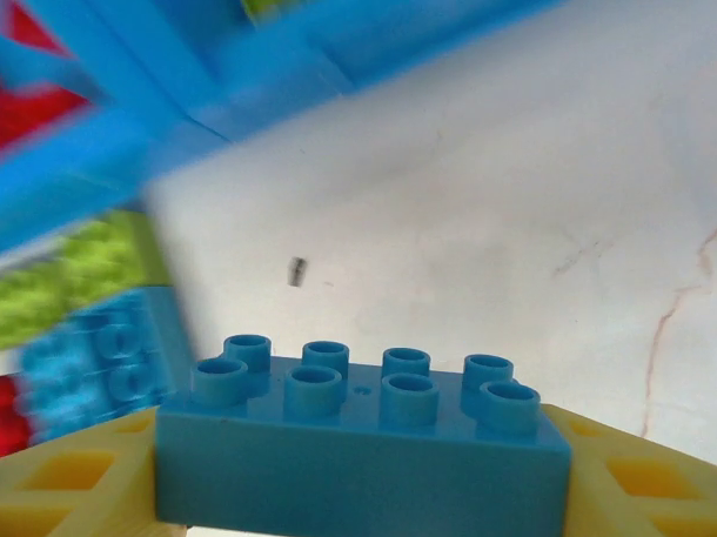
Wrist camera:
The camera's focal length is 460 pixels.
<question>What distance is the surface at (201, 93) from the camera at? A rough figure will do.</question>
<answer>12 cm</answer>
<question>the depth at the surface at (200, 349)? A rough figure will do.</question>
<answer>18 cm</answer>
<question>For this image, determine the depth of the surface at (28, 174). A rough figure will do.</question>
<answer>14 cm</answer>
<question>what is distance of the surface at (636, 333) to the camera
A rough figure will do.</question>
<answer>15 cm</answer>
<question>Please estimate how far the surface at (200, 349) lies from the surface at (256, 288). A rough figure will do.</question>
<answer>4 cm</answer>
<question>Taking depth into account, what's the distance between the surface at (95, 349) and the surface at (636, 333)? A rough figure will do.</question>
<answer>19 cm</answer>
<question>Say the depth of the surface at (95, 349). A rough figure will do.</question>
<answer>17 cm</answer>
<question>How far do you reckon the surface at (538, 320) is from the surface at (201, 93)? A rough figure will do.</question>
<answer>13 cm</answer>
